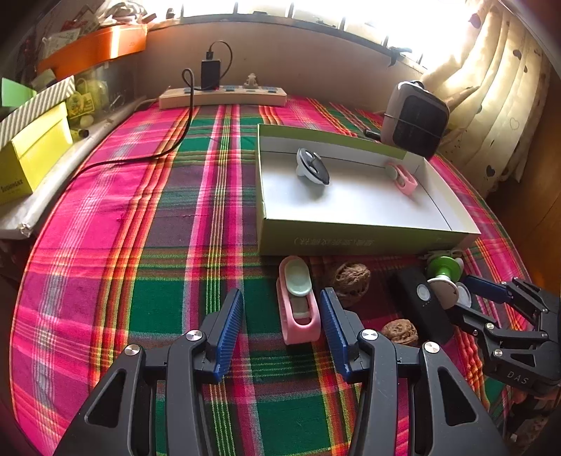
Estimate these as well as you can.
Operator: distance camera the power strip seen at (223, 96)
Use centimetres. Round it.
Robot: approx. 33 centimetres
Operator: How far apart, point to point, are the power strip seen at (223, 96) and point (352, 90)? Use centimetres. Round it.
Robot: approx. 37 centimetres
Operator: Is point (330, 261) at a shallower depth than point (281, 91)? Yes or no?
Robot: yes
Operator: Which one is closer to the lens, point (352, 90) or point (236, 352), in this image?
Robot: point (236, 352)
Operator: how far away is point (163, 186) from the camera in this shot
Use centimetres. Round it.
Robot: approx. 18 centimetres
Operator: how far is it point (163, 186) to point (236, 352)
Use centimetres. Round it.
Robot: approx. 16 centimetres
